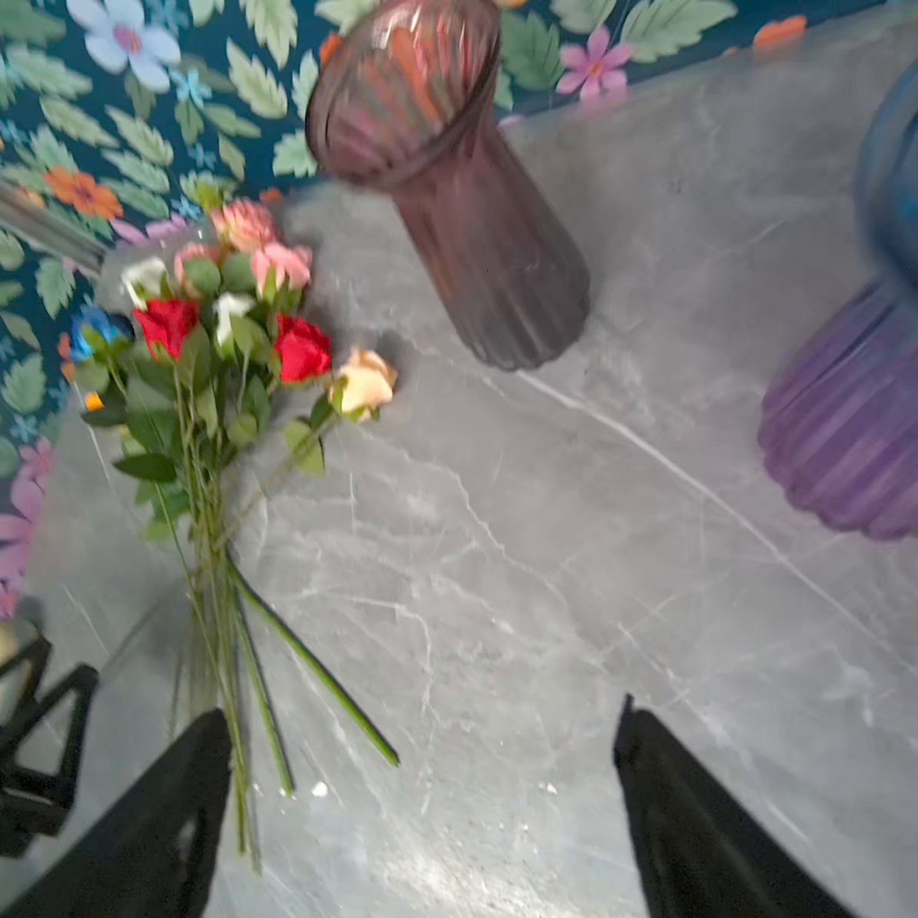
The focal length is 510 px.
With respect to the gripper tips, the lateral displacement of the larger red rose at (x=303, y=346) is ninety-five millimetres left.
The sideways correction needed to align the end effector with the dark ribbed vase at (x=445, y=164) is fourteen millimetres right.
In the camera picture, the jaws need to travel toward the dark ribbed vase at (x=445, y=164) by going up.
The dark ribbed vase at (x=445, y=164) lies ahead of the gripper tips, along the gripper axis, by two hundred four millimetres.
